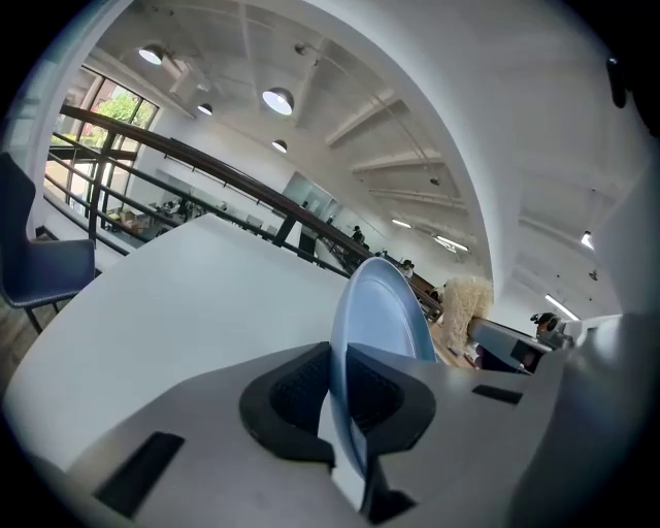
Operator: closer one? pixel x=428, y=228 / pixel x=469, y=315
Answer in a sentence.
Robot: Checking pixel x=428, y=228 against pixel x=469, y=315, the one with less depth is pixel x=469, y=315.
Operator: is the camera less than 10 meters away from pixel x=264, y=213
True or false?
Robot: true
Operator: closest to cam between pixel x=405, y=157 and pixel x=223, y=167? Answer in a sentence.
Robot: Between pixel x=405, y=157 and pixel x=223, y=167, the lens is nearest to pixel x=223, y=167.
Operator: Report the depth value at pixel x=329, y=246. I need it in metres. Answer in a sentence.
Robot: Relative to the camera, pixel x=329, y=246 sits at a depth of 6.06 meters.
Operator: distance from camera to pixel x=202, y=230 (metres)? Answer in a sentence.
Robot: Seen from the camera, pixel x=202, y=230 lies at a depth of 0.47 meters.
